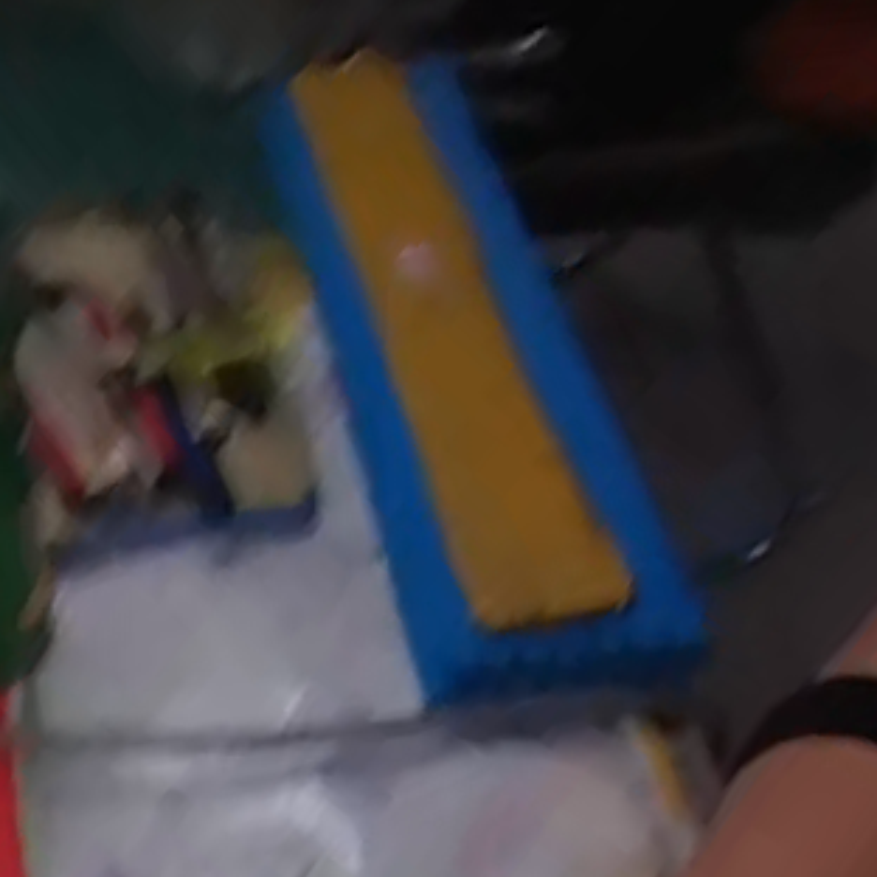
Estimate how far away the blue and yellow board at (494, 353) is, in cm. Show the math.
Edge pixels: (378, 60), (567, 691)
True size ≈ 22.9 cm
Apparent size = sqrt((567 - 378)^2 + (691 - 60)^2) = 659 px
Focal length ≈ 1610 px
Distance from the camera = focal length * true size / apparent size = 1610 * 22.9 / 659 = 55.9 cm
